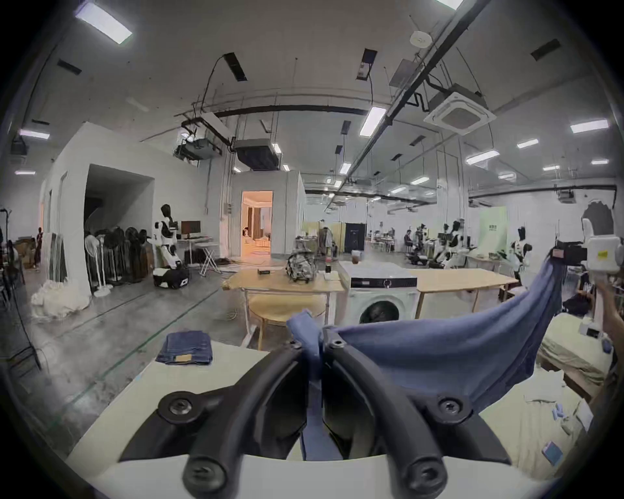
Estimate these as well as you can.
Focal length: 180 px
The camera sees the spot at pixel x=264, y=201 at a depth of 6.494 metres.
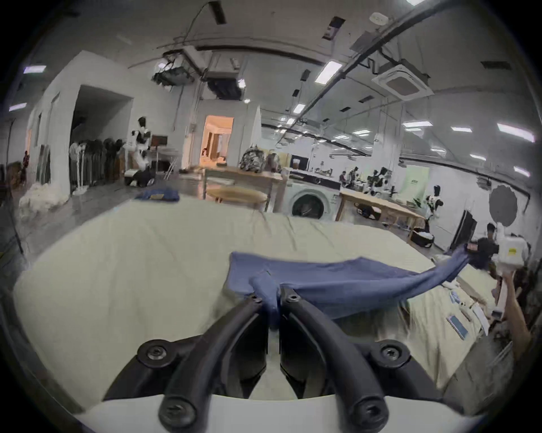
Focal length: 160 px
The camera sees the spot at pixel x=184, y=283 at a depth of 0.351 metres.
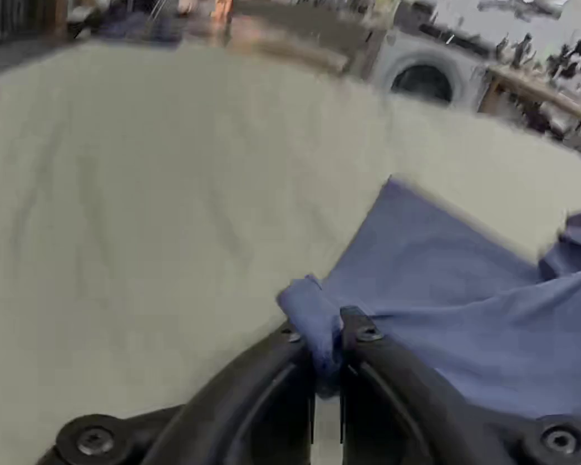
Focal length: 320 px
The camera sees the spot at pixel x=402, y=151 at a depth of 0.605 metres.
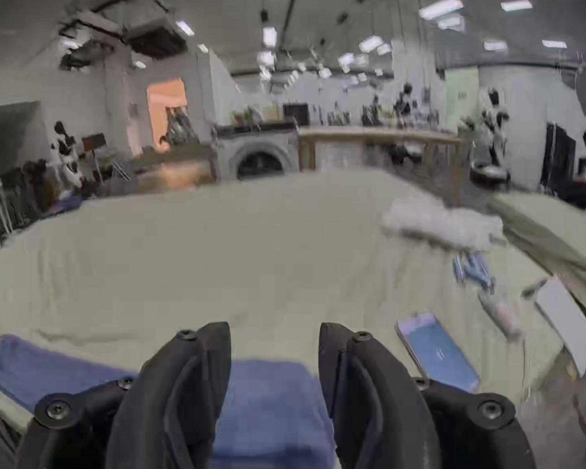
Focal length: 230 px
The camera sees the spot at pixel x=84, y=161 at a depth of 3.757 metres.
